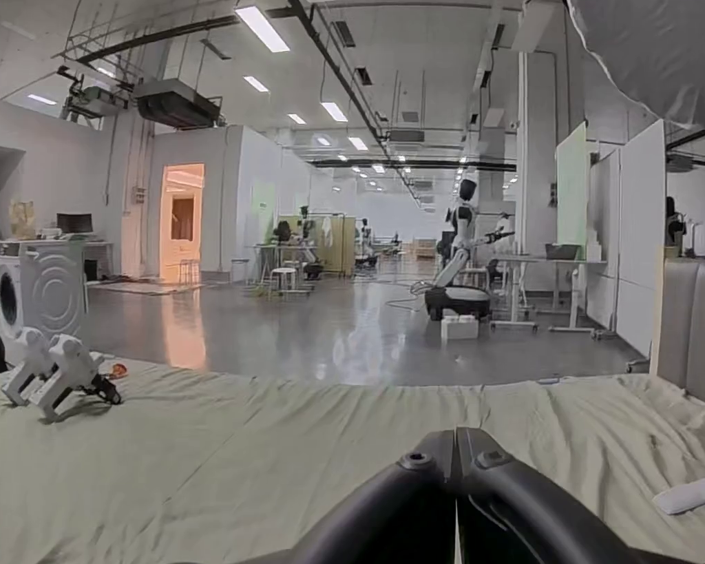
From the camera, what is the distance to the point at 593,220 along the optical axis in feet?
11.236

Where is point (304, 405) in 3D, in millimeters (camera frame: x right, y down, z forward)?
(-124, 291, 919)

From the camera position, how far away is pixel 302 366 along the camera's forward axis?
291.2 cm

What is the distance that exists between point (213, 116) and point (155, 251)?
2705 mm

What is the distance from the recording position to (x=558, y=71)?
4909mm

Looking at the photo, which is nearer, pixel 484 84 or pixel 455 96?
pixel 484 84

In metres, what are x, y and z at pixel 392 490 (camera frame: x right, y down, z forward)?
(0.006, 0.043, 0.074)

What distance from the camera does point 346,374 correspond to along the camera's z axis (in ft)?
8.845

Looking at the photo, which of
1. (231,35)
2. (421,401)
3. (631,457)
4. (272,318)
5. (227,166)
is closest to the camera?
(631,457)

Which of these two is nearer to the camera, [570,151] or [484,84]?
[570,151]

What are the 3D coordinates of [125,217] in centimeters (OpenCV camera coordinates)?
(-435.2, -110.0, 671.4)

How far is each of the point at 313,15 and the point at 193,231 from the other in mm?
4535

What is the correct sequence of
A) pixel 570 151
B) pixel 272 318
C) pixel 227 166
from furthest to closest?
pixel 227 166, pixel 272 318, pixel 570 151

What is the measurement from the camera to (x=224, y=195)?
6.935 m

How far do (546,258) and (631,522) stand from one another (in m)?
3.483

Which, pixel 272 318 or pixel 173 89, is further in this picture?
pixel 173 89

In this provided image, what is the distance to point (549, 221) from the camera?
5037mm

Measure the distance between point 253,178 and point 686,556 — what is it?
7.608 m

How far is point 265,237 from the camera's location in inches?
290.56

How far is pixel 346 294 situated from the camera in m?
5.993

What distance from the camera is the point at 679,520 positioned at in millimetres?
341

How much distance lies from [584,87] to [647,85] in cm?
562.3

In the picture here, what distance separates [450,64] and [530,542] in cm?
762.0
